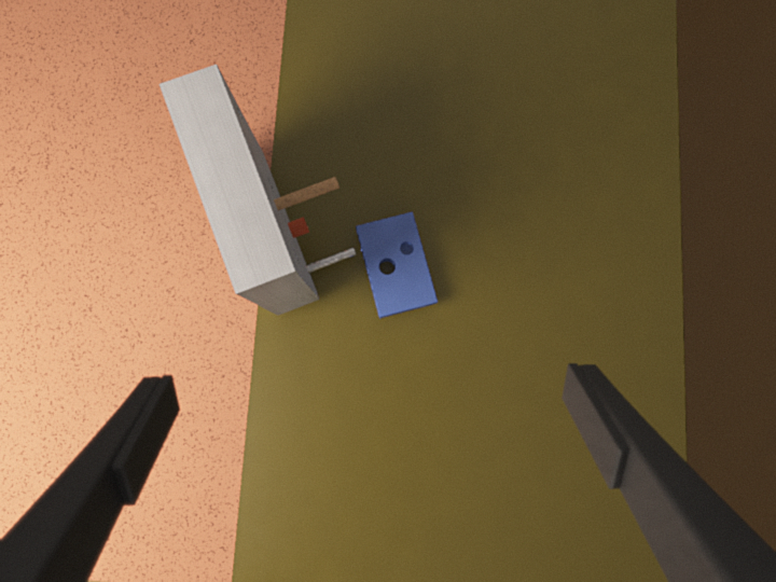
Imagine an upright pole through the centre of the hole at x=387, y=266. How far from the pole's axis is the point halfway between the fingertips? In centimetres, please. 9.0
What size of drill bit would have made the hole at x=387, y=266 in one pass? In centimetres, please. 1.5
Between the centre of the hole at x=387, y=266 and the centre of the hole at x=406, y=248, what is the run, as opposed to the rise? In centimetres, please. 2.4
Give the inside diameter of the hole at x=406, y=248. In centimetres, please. 1.2
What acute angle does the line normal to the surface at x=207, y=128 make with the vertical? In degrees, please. 0
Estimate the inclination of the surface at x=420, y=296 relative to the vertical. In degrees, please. 90
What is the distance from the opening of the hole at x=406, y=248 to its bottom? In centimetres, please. 0.8
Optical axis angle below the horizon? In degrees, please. 82
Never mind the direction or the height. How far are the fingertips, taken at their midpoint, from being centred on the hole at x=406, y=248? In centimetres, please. 10.9
